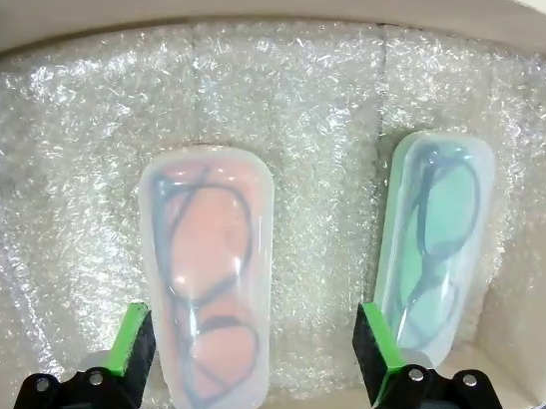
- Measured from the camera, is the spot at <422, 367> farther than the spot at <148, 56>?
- no
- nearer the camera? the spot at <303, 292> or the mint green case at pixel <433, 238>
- The mint green case at pixel <433, 238> sits closer.
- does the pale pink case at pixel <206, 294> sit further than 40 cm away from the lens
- no
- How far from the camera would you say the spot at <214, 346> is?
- Looks like 19.2 cm.
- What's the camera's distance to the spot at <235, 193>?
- 17.3 cm or so.
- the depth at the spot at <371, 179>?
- It's roughly 19.4 cm from the lens.
